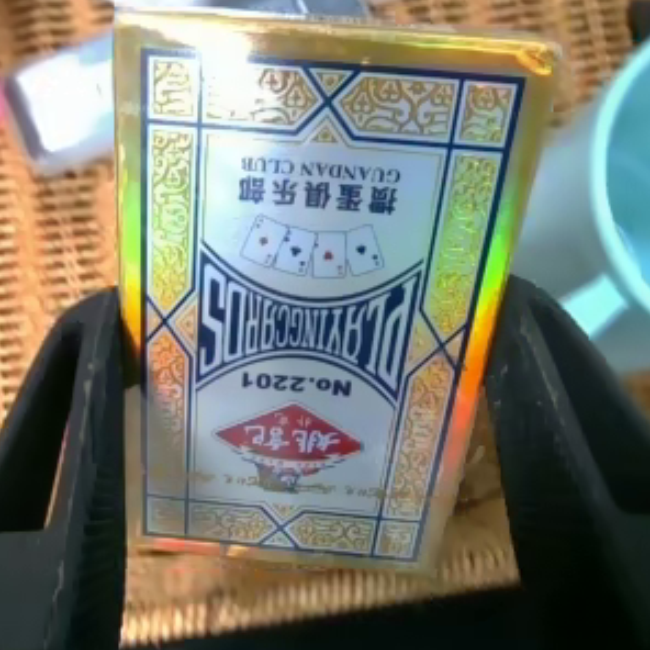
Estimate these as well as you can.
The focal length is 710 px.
How broad is the card box?
Options: 5.6 cm | 3.1 cm | 0.9 cm | 1.7 cm
Answer:
5.6 cm
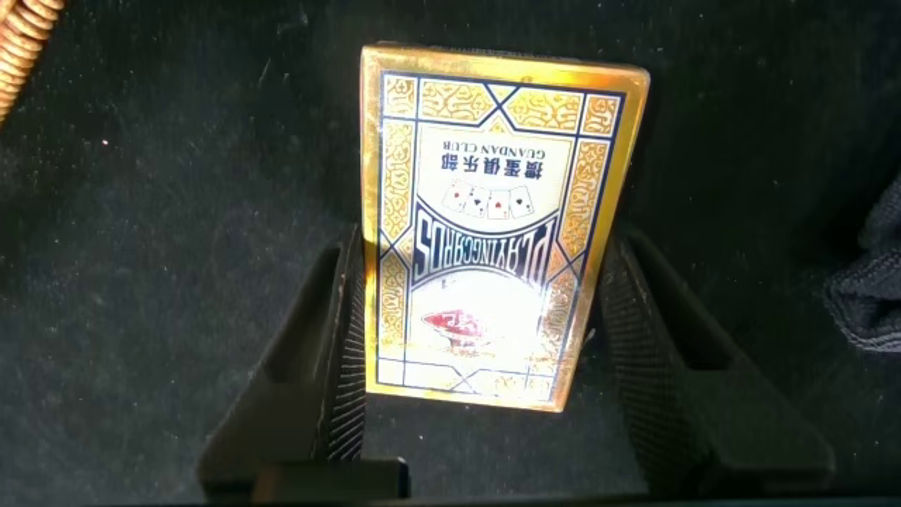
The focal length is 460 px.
How broad is the gold-and-blue printed box?
Options: 3.1 cm | 1.6 cm | 6.1 cm
Answer:
6.1 cm
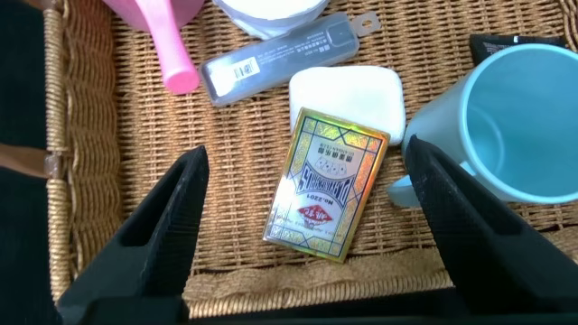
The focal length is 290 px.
How broad is the gold-and-red printed card box?
Options: 6.3 cm | 9.5 cm
Answer:
6.3 cm
